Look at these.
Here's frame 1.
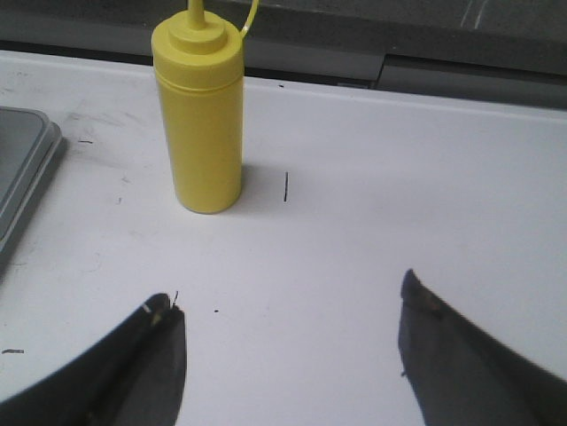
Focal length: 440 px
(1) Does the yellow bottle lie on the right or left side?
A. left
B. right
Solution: A
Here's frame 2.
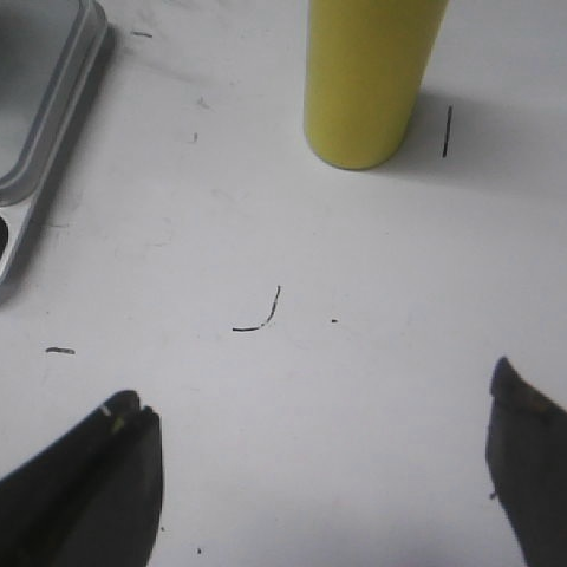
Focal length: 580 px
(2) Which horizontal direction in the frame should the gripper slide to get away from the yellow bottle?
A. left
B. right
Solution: A
